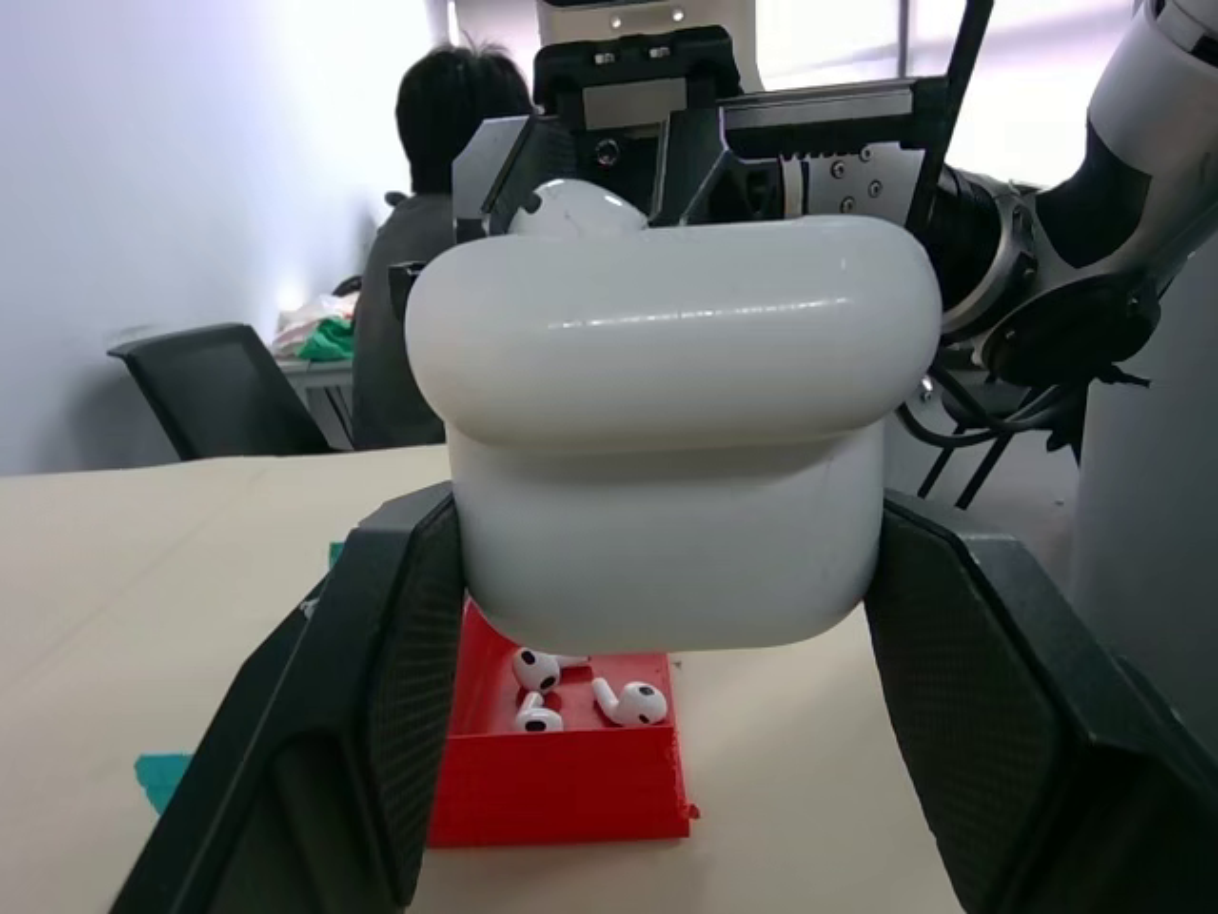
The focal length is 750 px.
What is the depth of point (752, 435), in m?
0.08
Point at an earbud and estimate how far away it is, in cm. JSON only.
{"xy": [640, 705], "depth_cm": 25.9}
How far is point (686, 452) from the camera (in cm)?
8.2
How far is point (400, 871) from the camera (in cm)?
6.7
